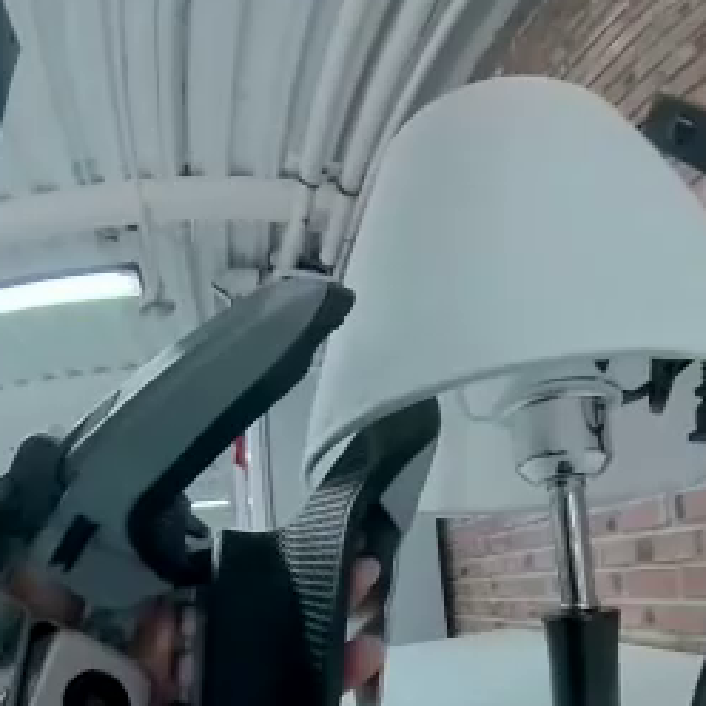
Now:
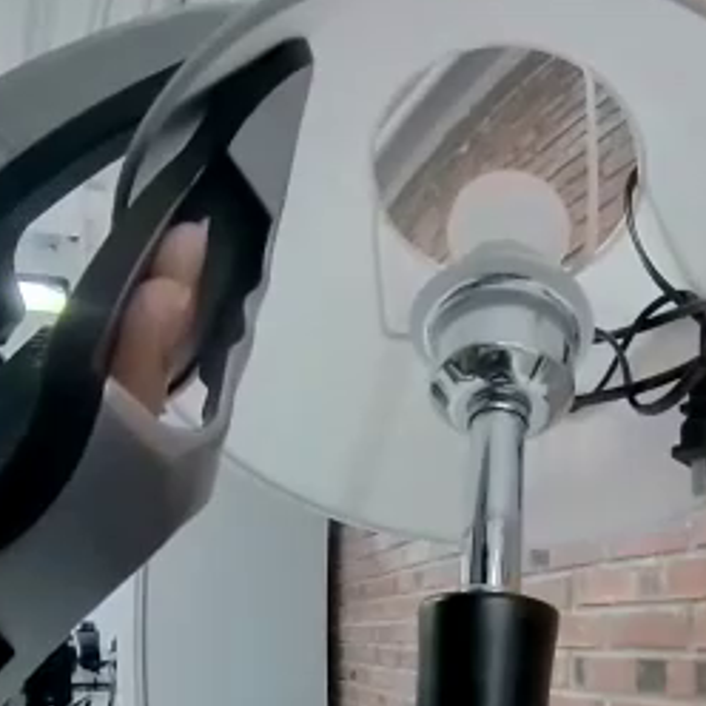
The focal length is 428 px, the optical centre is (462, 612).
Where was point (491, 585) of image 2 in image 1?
moved
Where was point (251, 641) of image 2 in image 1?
hidden
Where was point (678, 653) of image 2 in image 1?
out of view
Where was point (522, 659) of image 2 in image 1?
moved
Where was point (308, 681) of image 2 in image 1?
[424, 580]
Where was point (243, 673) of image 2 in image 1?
hidden
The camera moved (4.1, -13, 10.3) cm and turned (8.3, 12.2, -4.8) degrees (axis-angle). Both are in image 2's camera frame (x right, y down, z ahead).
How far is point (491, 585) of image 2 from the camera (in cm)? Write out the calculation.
In image 1: it moved, so can't triangulate
Depth by eye ~ 10.6 cm
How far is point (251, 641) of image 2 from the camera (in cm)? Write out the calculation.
In image 1: hidden, so can't triangulate
Depth by eye ~ 109.0 cm
